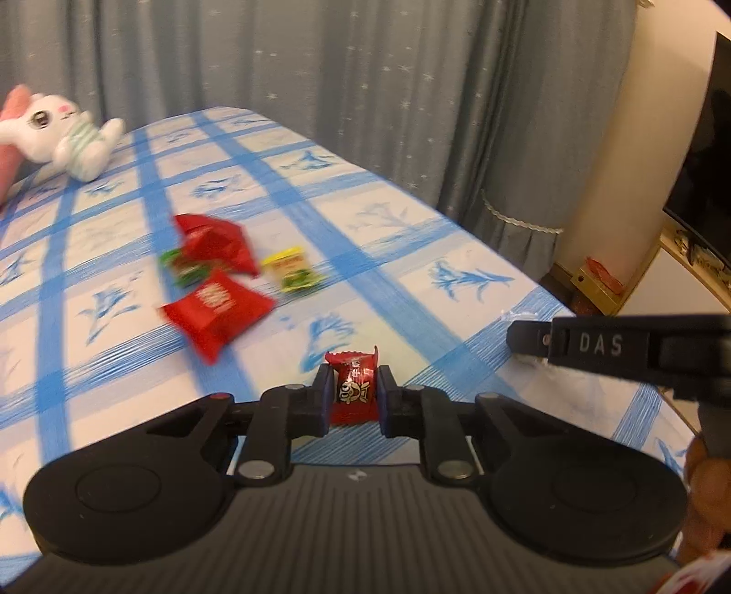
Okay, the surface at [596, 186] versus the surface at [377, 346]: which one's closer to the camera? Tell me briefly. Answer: The surface at [377, 346], by the look of it.
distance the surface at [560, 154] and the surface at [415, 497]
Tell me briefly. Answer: About 115.2cm apart.
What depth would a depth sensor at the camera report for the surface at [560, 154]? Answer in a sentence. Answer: Its depth is about 88.6cm.
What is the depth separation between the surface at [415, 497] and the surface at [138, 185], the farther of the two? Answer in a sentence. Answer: That's about 26.6cm.
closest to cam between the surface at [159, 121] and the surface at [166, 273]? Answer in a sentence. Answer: It's the surface at [166, 273].
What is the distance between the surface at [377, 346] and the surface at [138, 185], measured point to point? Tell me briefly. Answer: Just about 32.6cm.
